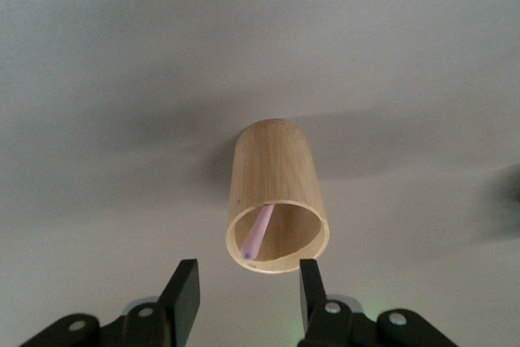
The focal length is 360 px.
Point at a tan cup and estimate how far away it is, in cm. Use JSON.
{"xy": [273, 171], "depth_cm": 29.6}
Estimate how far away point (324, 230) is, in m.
0.284
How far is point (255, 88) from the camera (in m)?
0.346
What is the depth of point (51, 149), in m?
0.375
